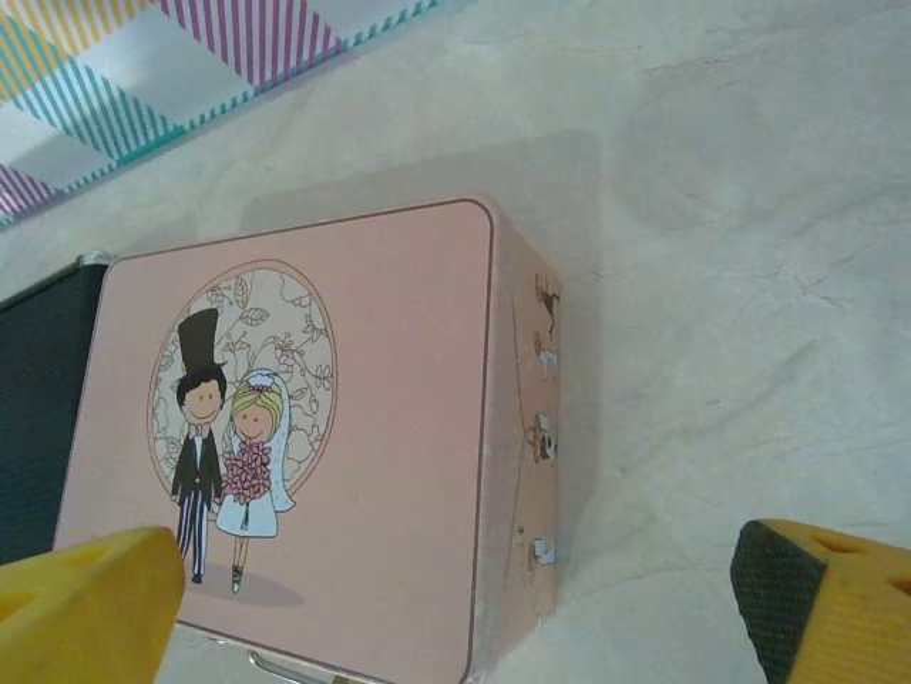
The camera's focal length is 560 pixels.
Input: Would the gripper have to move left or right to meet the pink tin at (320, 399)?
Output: Left.
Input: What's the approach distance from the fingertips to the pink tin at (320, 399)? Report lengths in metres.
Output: 0.125 m.
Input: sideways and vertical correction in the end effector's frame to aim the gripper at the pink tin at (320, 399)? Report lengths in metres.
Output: 0.054 m left and 0.048 m down.
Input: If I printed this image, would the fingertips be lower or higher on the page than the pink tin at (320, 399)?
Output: Lower.
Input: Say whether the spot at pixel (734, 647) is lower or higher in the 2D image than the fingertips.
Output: Lower.
